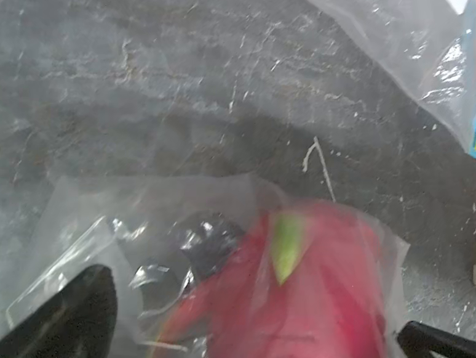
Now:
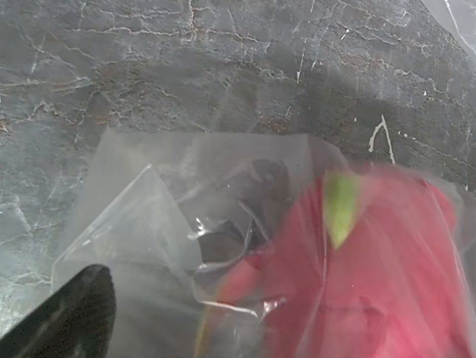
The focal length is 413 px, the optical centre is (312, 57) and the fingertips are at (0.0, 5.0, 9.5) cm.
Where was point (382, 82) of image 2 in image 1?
[313, 107]
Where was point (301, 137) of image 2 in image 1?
[243, 178]
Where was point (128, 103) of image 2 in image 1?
[65, 142]
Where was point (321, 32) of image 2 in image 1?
[252, 65]
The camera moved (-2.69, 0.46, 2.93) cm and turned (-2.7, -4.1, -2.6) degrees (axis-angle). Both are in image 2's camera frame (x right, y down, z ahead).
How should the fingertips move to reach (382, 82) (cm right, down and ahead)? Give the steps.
In image 1: (313, 107)
Lens distortion: small
With the camera's turn undone = (313, 107) rotated by (2.7, 4.1, 2.6) degrees = (341, 88)
Disparity in x = 341 - 382 = -41 px
Pixels from centre = 341 - 312 = 29 px
Depth = (focal length × move right - pixels from centre × move ahead) / disparity = (413 × (-2.69) - 29 × 2.93) / (-41) = (-1110.97 - 84.97) / (-41) = -1195.94 / (-41) = 29.2 cm
Right of the camera = (x - centre x) × depth / focal length = (382 - 312) × 29.2 / 413 = 4.9 cm
Down from the camera = (y - centre y) × depth / focal length = (82 - 57) × 29.2 / 413 = 1.8 cm
Offset = (right, down, depth) - fingertips = (4.9, 1.8, 29.2) - (0.0, 5.0, 9.5) = (4.9, -3.2, 19.7) cm
Between the fingers? no
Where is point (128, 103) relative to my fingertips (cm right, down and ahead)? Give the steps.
In image 1: (65, 142)
Lens distortion: small
With the camera's turn undone = (65, 142) rotated by (2.7, 4.1, 2.6) degrees = (102, 109)
Disparity in x = 102 - 128 = -26 px
Pixels from centre = 102 - 312 = -210 px
Depth = (focal length × move right - pixels from centre × move ahead) / disparity = (413 × (-2.69) - (-210) × 2.93) / (-26) = (-1110.97 - (-615.3)) / (-26) = -495.67 / (-26) = 19.1 cm
Right of the camera = (x - centre x) × depth / focal length = (128 - 312) × 19.1 / 413 = -8.5 cm
Down from the camera = (y - centre y) × depth / focal length = (103 - 57) × 19.1 / 413 = 2.1 cm
Offset = (right, down, depth) - fingertips = (-8.5, 2.1, 19.1) - (0.0, 5.0, 9.5) = (-8.5, -2.9, 9.6) cm
Between the fingers? no
